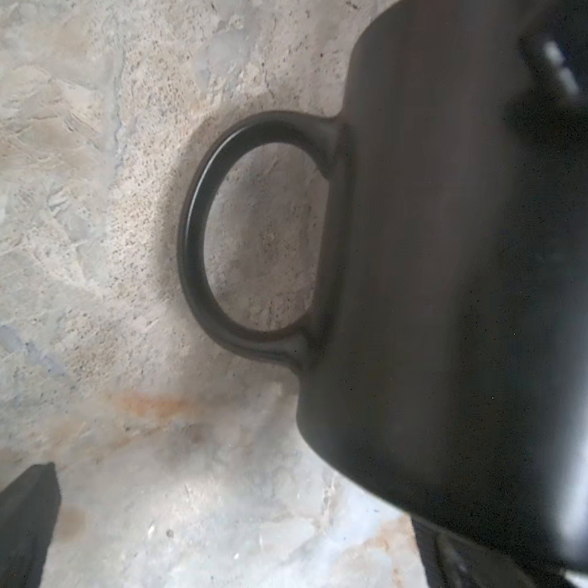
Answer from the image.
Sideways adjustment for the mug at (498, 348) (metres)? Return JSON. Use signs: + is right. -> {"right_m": 0.048}
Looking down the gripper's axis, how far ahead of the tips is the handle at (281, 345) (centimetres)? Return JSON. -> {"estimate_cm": 2.9}
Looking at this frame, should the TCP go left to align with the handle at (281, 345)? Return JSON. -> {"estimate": false}
